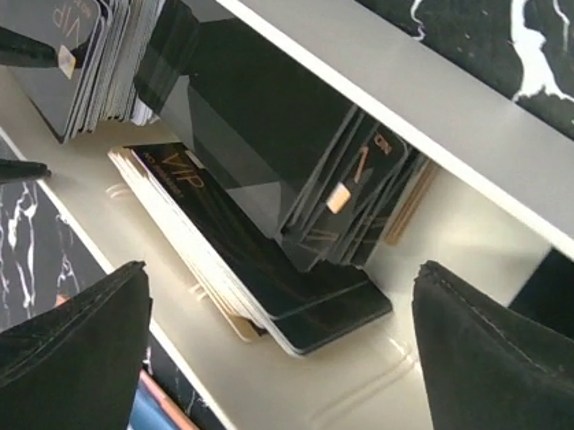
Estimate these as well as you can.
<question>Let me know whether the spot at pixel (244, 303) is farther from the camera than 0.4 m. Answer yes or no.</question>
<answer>no</answer>
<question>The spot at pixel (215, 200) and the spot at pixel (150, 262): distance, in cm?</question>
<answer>3</answer>
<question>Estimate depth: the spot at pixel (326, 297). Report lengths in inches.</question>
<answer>8</answer>
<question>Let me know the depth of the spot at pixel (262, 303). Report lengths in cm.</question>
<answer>18</answer>
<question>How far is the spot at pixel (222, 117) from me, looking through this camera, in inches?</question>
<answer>8</answer>
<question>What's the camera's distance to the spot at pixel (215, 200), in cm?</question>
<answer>21</answer>
